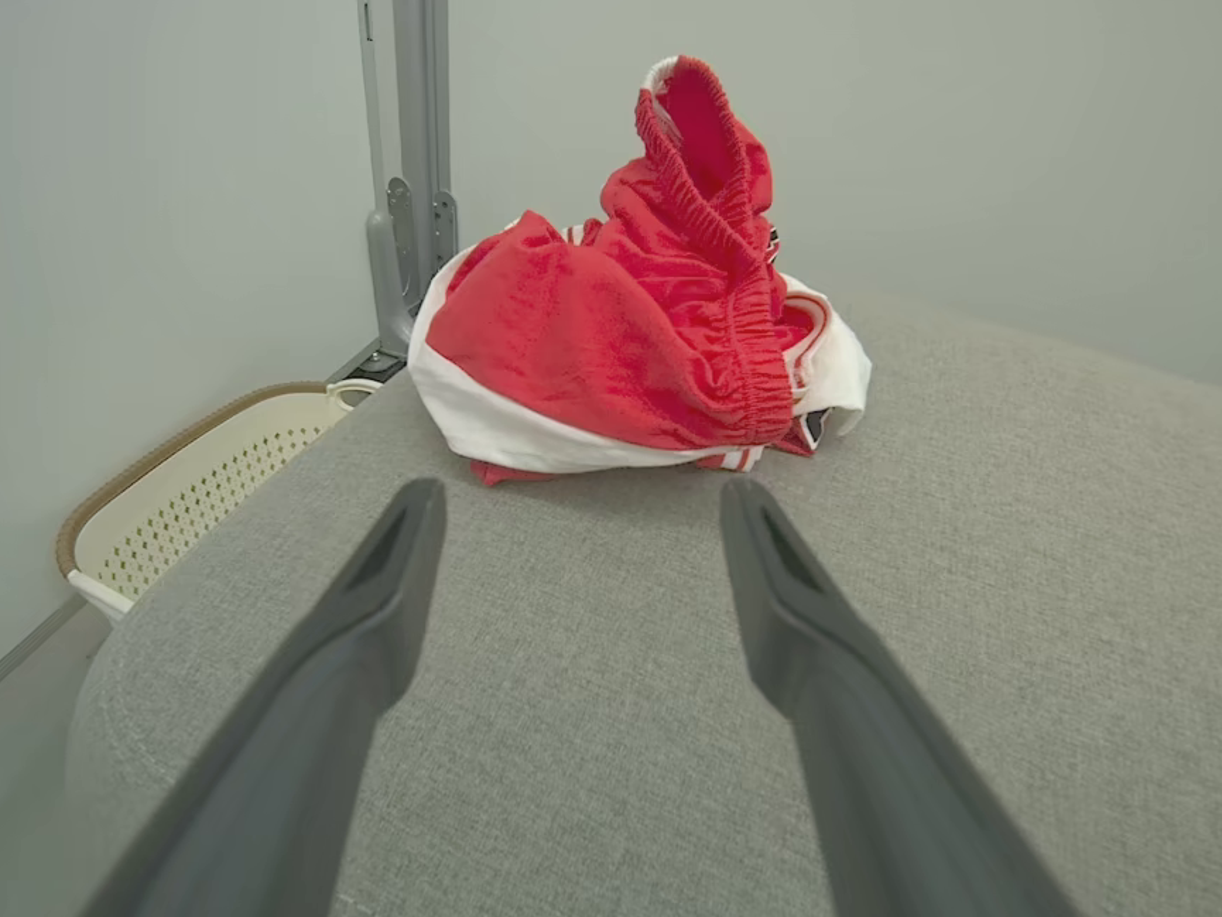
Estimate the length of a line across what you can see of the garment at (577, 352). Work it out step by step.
Real size ≈ 18.3 cm
Opposite edges: (444, 432), (775, 234)
Size in pixels = √((775 − 444)² + (432 − 234)²) = 386 px
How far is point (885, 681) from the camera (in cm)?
7.0
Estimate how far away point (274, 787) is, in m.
0.06
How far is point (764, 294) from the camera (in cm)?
27.0
